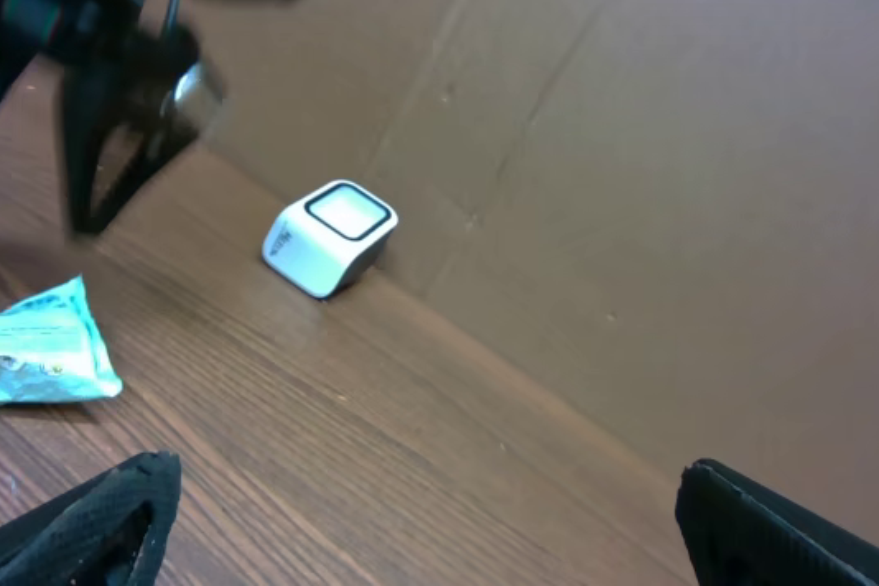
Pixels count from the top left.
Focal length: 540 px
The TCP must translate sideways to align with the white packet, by 8.2 in left.
